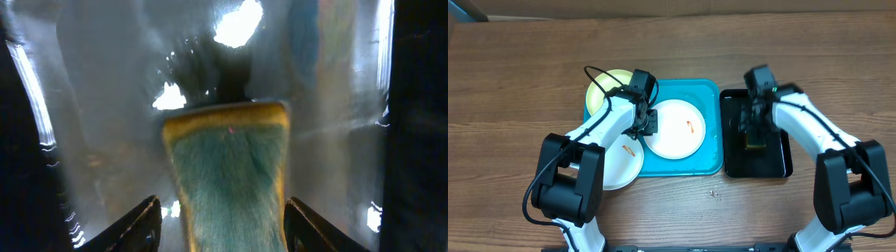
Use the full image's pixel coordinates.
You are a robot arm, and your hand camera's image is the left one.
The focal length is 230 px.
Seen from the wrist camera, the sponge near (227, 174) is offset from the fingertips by three millimetres to the right.
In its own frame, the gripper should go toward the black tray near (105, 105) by fifty-nine millimetres to the left and thirty-three millimetres up.
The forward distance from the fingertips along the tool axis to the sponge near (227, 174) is twenty-nine millimetres.
